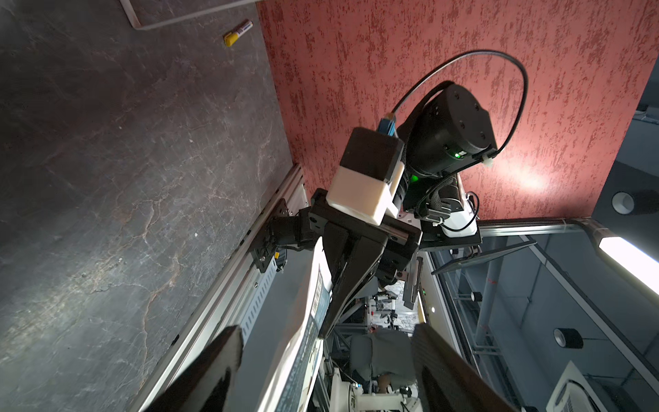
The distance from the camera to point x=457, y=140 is 18.7 centimeters.
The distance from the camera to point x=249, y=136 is 49.3 centimeters.
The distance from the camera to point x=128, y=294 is 23.5 centimeters.
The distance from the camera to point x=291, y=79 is 68.5 centimeters.
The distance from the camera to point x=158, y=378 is 26.0 centimeters.
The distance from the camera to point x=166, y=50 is 30.2 centimeters.
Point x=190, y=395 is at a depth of 6.2 centimeters.
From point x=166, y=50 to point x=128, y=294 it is 28.2 centimeters.
